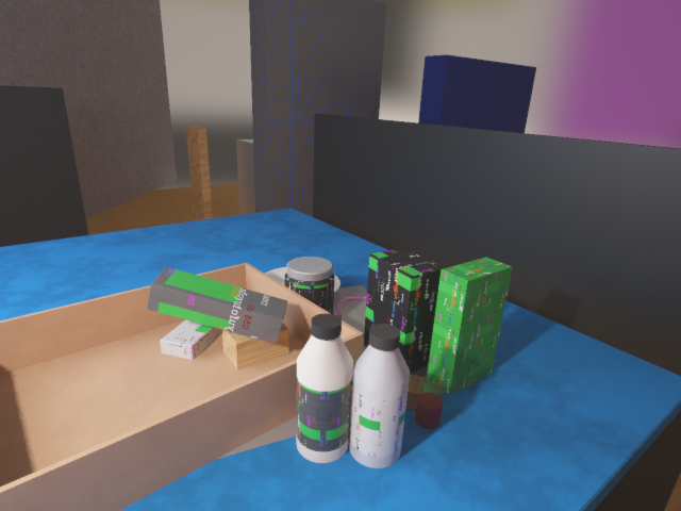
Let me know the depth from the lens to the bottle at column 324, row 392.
It's roughly 40.8 cm from the lens.
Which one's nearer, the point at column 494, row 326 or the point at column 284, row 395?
The point at column 284, row 395, I think.
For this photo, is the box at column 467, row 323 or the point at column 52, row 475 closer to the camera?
The point at column 52, row 475.
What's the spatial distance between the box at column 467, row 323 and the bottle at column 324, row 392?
Approximately 21.2 cm.
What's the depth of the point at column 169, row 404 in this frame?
About 50.9 cm from the camera.
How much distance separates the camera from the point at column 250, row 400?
44.7 cm or so.
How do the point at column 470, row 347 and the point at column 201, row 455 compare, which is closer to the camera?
That would be the point at column 201, row 455.
